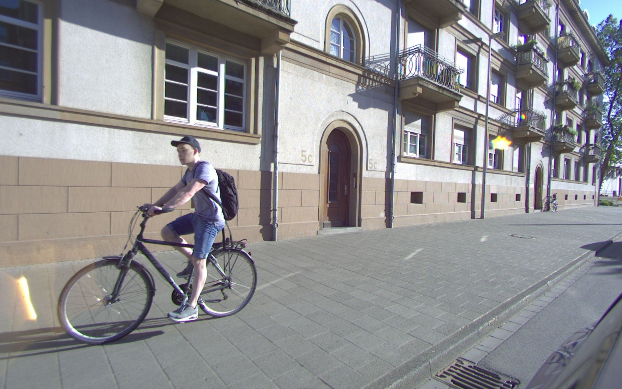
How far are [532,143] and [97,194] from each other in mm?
22455

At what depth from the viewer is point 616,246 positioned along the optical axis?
9.01 m

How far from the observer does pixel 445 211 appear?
1303cm

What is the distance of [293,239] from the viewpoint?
7.72m

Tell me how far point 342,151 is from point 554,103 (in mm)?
21133

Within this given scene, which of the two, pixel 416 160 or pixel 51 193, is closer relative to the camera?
pixel 51 193

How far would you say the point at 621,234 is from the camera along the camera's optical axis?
35.8 feet

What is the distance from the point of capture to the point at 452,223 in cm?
1209

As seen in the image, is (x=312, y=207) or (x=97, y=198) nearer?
(x=97, y=198)

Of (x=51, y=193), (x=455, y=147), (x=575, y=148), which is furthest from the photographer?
(x=575, y=148)

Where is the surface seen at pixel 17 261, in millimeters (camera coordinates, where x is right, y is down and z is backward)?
(-4325, 1008, -4800)

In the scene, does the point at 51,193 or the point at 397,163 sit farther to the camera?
the point at 397,163

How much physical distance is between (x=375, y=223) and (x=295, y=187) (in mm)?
3371

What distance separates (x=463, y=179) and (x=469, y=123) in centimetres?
240

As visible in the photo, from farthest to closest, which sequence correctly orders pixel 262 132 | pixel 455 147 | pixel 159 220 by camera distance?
pixel 455 147, pixel 262 132, pixel 159 220

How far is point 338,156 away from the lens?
31.3 feet

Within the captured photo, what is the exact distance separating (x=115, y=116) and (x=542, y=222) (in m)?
15.7

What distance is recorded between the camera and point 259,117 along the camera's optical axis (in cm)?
741

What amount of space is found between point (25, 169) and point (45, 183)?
31 centimetres

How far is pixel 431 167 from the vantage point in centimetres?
1229

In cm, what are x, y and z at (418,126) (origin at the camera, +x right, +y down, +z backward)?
(414, -230, -1197)

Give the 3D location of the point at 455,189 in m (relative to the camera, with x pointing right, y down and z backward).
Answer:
(6.27, -0.05, -13.53)

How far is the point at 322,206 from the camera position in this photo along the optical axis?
8.73m
